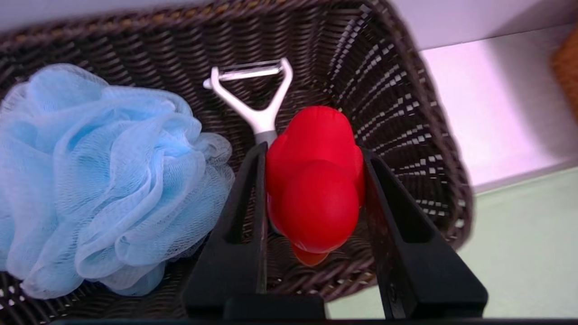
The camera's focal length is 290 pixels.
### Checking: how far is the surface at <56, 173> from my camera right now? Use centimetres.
13.4

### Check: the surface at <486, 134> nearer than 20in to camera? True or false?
true

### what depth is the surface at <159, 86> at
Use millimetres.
233

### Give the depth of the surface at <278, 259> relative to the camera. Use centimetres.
19.1

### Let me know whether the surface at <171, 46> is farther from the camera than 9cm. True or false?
true

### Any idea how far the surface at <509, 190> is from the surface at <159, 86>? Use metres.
0.341

